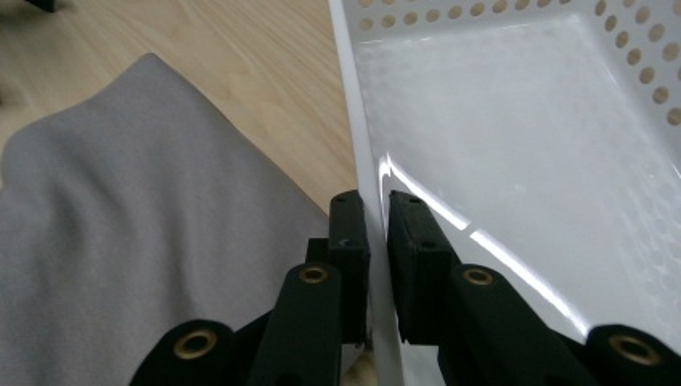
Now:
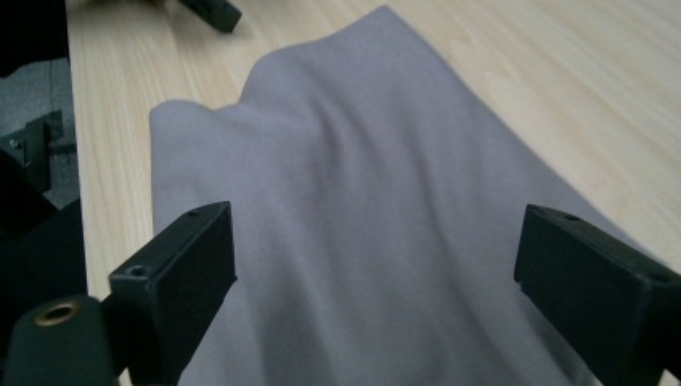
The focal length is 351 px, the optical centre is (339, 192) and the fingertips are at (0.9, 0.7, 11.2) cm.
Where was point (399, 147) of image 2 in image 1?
[154, 211]
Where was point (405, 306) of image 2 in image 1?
out of view
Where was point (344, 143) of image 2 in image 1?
[89, 225]
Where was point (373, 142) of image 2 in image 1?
[125, 213]
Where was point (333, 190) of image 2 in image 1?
[66, 284]
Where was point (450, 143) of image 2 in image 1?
[203, 196]
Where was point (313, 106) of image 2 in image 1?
[50, 192]
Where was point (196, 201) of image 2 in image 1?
out of view
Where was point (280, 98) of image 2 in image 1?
[22, 185]
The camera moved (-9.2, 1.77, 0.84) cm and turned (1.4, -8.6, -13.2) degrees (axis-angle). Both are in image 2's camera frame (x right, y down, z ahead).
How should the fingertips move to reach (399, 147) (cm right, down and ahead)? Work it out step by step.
Same point in image 1: (154, 211)
Lens distortion: small
Without the rotation = (154, 211) rotated by (-1.4, 8.6, 13.2) degrees = (216, 184)
Parallax in x = 216 - 399 = -183 px
Pixels from centre = 216 - 339 = -123 px
Depth = (focal length * move right - pixels from centre * move ahead) / parallax = (351 * (-9.2) - (-123) * 0.84) / (-183) = (-3229.2 - (-103.32)) / (-183) = -3125.88 / (-183) = 17.1 cm
Right of the camera = (x - centre x) * depth / focal length = (399 - 339) * 17.1 / 351 = 2.9 cm
Down from the camera = (y - centre y) * depth / focal length = (147 - 192) * 17.1 / 351 = -2.2 cm
From the fingertips = (right, down, depth) - fingertips = (2.9, -2.2, 17.1) - (0.9, 0.7, 11.2) = (2.0, -2.9, 5.9) cm
Between the fingers? no
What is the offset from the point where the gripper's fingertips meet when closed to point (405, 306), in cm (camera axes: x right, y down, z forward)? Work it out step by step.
Same point in image 1: out of view, so can't triangulate
Estimated depth ~ 12.2 cm
Right of the camera = (x - centre x) * depth / focal length = (405 - 339) * 12.2 / 351 = 2.3 cm
Down from the camera = (y - centre y) * depth / focal length = (306 - 192) * 12.2 / 351 = 4.0 cm
From the fingertips = (right, down, depth) - fingertips = (2.3, 4.0, 12.2) - (0.9, 0.7, 11.2) = (1.4, 3.3, 1.0) cm
Between the fingers? no
